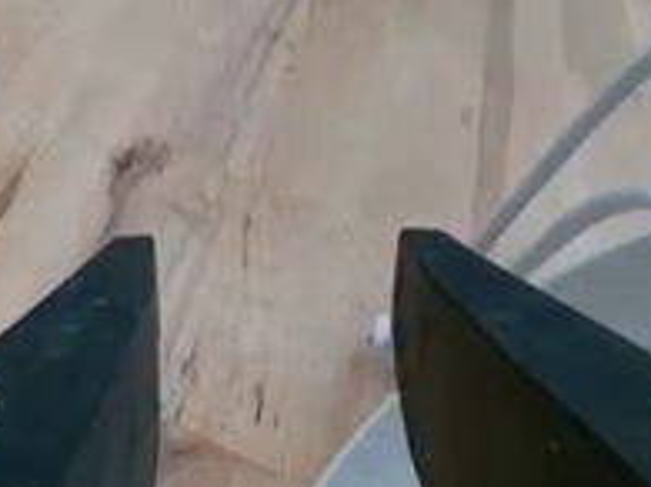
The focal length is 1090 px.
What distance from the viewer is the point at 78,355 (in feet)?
0.253

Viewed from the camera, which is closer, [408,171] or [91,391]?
[91,391]

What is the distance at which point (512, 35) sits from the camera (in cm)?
57.8

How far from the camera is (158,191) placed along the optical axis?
373mm

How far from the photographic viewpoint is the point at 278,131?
42.6 cm

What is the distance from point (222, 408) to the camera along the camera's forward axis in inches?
12.63

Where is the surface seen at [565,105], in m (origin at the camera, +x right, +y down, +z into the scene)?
(0.114, -0.069, 0.545)

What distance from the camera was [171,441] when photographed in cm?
30.6

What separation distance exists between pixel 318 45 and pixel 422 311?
0.401 meters

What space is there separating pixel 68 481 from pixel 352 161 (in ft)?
1.228

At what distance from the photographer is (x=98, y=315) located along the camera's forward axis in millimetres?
85

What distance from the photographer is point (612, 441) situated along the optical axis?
0.070 metres

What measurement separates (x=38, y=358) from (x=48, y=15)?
36.4cm

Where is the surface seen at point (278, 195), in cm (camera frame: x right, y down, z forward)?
(-1.8, -1.8, 39.9)

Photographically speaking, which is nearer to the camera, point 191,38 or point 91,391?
point 91,391

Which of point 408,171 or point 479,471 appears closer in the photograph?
point 479,471

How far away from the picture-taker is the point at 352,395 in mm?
347

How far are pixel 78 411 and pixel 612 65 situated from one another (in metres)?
0.575

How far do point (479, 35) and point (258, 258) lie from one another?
24.5cm

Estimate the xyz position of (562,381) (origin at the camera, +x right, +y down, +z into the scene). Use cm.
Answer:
(1.5, 0.9, 7.7)

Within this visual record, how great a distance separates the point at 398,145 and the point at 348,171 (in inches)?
1.51
